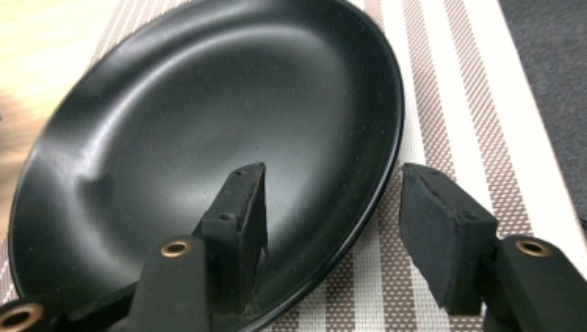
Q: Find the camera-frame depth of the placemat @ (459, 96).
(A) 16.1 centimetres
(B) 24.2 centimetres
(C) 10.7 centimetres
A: A
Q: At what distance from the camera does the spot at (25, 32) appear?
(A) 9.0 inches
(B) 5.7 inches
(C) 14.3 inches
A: C
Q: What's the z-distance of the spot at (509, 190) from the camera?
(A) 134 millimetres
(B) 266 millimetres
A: A
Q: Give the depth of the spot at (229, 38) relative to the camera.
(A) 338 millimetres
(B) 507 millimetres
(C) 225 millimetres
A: C
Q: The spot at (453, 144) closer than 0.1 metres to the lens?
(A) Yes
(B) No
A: B
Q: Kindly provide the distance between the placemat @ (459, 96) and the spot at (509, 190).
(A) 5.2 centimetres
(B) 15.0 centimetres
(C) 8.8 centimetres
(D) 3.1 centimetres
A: A
